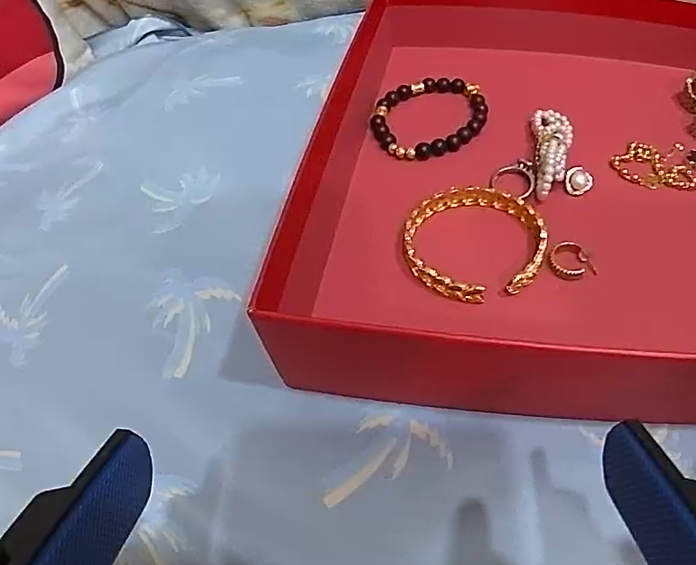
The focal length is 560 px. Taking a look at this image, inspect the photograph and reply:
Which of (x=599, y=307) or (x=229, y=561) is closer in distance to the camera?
(x=229, y=561)

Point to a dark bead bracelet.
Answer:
(429, 118)

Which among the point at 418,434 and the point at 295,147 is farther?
the point at 295,147

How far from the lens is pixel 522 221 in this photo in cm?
23.0

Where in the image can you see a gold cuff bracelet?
[474, 251]

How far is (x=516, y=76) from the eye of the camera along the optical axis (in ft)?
0.968

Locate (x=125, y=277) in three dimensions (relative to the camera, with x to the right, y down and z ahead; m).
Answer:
(-0.104, -0.002, 0.245)

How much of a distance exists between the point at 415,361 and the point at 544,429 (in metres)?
0.055

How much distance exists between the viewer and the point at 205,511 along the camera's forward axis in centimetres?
16.7

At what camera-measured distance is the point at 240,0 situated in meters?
0.415

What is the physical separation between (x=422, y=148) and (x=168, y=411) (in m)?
0.164

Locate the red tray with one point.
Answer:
[589,375]

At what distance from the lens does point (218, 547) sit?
0.516 ft

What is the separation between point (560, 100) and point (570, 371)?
0.189 meters

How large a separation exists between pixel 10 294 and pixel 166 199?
0.321ft

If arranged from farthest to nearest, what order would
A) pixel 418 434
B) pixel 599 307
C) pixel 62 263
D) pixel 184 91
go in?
1. pixel 184 91
2. pixel 62 263
3. pixel 599 307
4. pixel 418 434

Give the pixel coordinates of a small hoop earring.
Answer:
(571, 260)

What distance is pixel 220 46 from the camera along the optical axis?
36.5cm

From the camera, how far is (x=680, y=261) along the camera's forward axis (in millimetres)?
207

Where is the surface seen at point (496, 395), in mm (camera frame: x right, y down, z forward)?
(46, 36, 168)

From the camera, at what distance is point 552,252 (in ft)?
0.703
